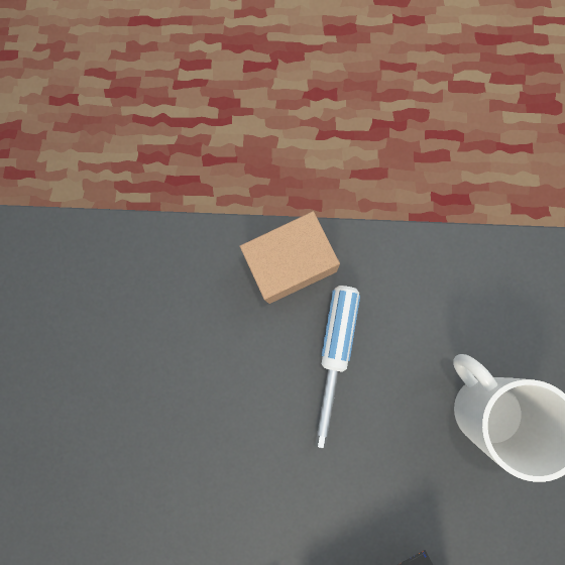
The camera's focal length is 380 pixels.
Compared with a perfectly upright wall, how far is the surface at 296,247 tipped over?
90°
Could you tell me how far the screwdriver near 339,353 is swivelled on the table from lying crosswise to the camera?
79°
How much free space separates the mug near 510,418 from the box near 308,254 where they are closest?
12.2 cm
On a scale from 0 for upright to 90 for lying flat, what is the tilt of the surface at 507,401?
90°
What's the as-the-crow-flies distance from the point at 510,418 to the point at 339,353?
16.2 cm
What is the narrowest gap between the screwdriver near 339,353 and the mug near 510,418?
8.5 cm
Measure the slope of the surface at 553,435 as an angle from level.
86°
